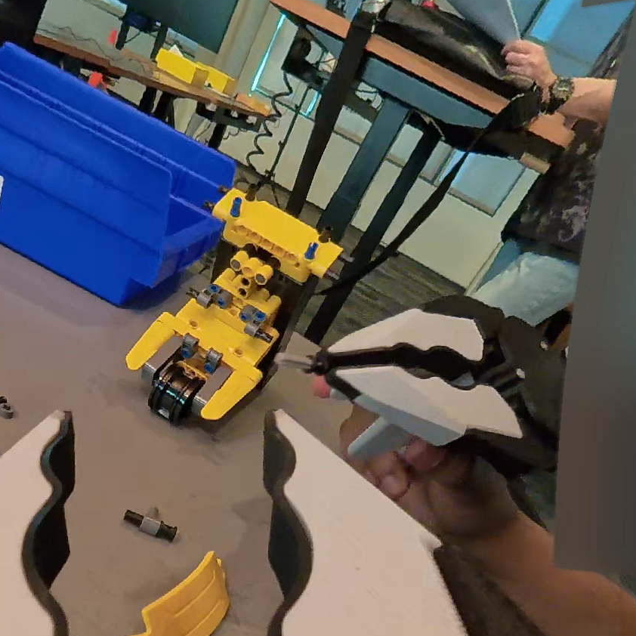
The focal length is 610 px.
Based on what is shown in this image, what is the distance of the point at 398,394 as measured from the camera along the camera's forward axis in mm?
258

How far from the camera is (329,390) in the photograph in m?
0.32

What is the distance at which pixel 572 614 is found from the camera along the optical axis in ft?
1.04

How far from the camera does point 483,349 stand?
322 mm

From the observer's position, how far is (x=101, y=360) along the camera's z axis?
366 mm

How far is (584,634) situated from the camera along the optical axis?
0.31 meters

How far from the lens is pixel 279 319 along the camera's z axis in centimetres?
38.7

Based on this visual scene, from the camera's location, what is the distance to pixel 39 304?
1.278ft

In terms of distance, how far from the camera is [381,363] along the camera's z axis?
10.60 inches
